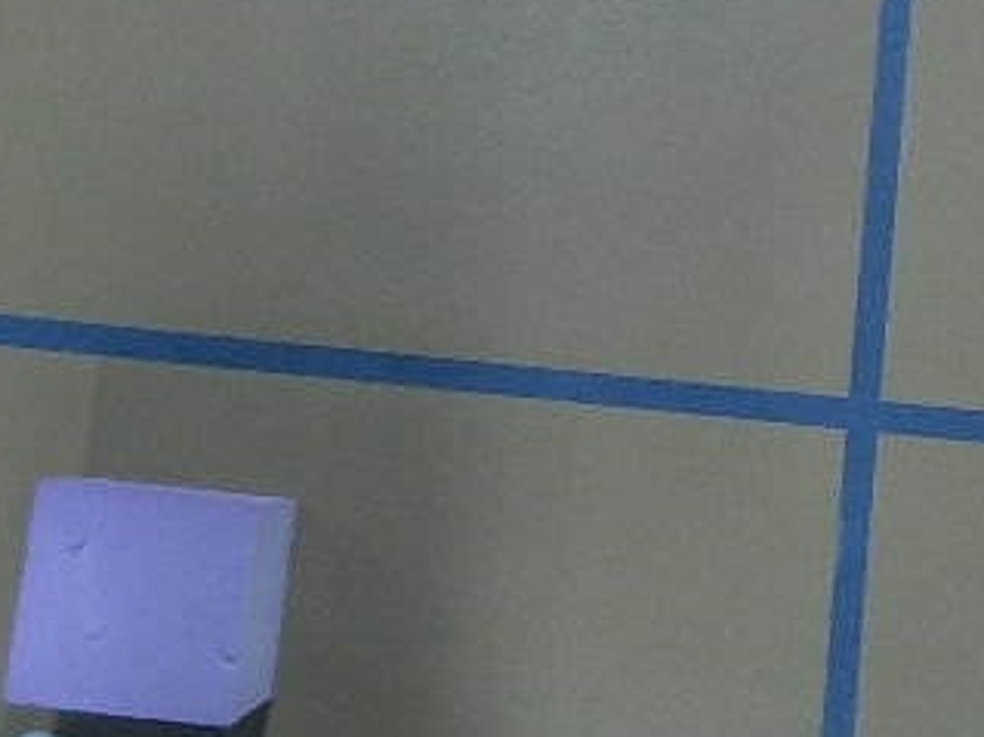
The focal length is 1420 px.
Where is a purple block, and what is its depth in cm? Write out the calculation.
Location: (152, 599)
Edge pixels: (23, 587), (278, 615)
Span in pixels = √((278 - 23)² + (615 - 587)²) = 257 px
Real span ≈ 7.0 cm
Distance from the camera = focal length × real span / span in pixels = 1420 × 7.0 / 257 = 38.7 cm
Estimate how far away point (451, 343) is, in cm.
44.9
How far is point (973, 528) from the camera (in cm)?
44.1
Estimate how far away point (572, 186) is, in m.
0.455
